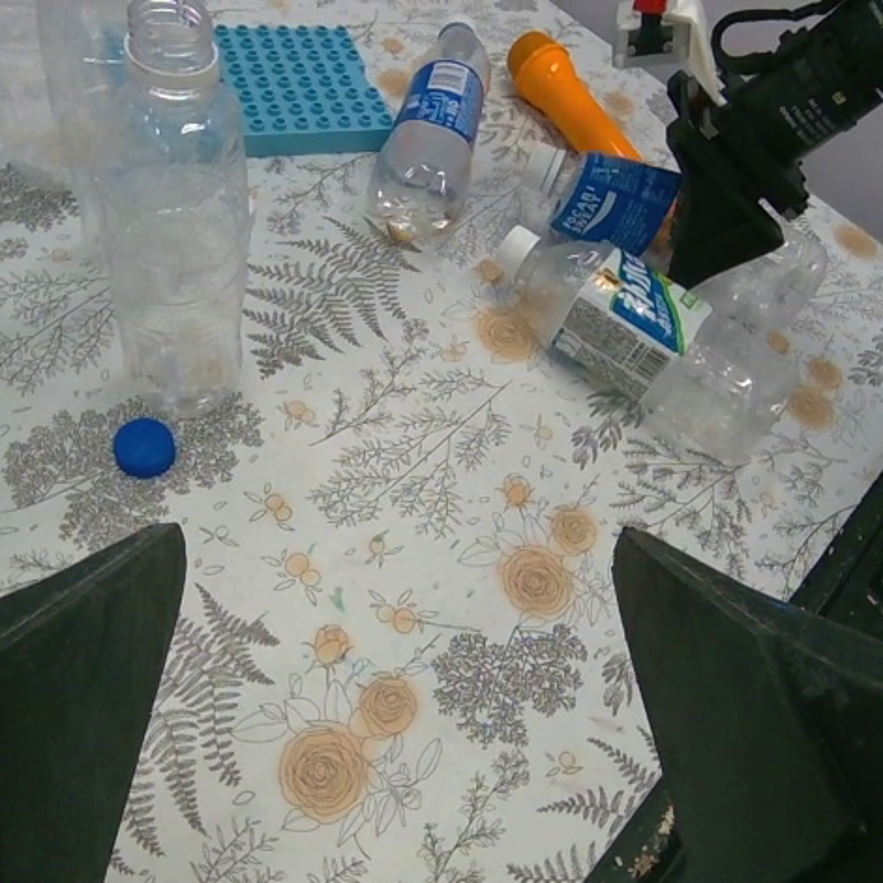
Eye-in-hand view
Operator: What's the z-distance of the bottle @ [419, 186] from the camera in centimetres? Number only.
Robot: 49.4
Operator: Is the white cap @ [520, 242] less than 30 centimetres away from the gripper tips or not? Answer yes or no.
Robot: no
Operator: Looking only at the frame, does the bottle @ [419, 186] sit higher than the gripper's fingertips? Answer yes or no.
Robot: yes
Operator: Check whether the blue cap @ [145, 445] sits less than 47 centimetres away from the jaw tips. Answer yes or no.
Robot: yes
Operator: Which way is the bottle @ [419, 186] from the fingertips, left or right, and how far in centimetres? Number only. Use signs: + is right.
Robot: 0.7
